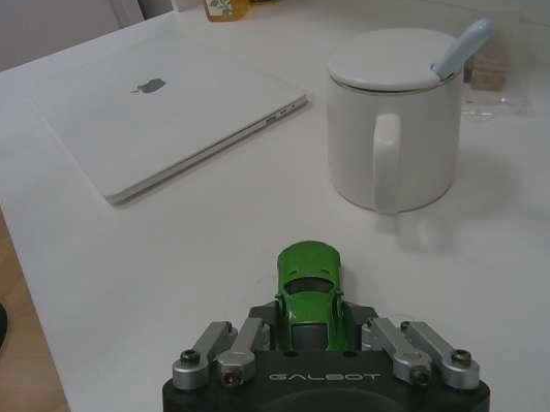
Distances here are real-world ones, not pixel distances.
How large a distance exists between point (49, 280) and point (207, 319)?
12.5 centimetres

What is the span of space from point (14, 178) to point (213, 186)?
20.2cm

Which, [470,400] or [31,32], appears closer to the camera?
[470,400]

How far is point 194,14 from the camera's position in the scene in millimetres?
668

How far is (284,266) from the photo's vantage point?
0.221 metres

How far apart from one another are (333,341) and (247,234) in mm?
117

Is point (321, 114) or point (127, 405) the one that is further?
point (321, 114)

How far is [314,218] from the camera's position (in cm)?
28.8

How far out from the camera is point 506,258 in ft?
0.776

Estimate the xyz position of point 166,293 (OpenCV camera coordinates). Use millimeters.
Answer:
(-69, 56, 258)

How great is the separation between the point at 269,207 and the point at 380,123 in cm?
11.1

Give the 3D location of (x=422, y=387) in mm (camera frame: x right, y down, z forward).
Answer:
(45, 55, 118)

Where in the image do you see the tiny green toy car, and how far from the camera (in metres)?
(310, 289), 0.210 metres

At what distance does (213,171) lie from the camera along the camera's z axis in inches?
13.65

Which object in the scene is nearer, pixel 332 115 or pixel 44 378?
pixel 332 115

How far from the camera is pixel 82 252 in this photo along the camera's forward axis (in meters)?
0.299

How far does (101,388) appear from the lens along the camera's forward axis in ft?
0.713

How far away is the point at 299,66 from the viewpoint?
0.474 meters
